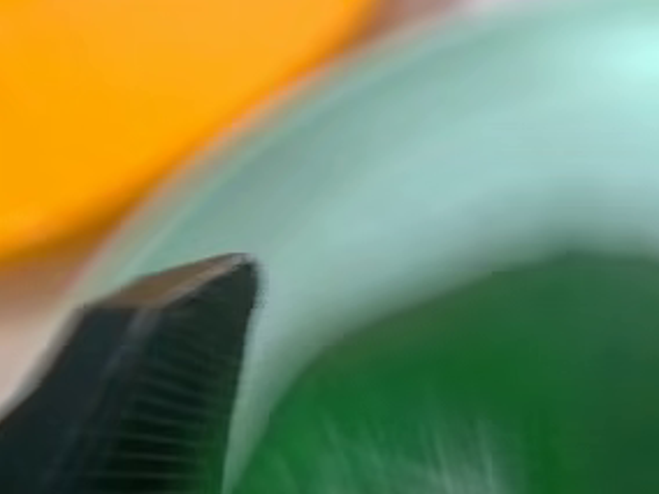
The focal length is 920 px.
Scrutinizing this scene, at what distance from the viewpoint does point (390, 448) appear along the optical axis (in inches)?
3.30

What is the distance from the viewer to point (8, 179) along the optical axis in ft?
0.685

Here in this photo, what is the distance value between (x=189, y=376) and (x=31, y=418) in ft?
0.047

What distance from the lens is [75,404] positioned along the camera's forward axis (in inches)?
2.77

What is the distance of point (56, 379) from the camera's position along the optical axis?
0.074m

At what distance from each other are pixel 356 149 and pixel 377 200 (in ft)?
0.040

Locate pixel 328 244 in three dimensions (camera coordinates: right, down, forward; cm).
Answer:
(0.0, 0.0, 15.7)

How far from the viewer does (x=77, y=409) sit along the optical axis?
0.230ft

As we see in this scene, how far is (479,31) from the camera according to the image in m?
0.177

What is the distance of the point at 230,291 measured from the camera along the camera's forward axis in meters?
0.090

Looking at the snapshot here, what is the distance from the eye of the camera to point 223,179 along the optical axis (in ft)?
0.527

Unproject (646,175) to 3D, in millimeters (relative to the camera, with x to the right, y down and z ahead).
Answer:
(55, -13, 153)

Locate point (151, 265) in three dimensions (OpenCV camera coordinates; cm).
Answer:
(-2.7, 0.3, 15.1)

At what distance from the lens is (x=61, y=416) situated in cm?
7.0
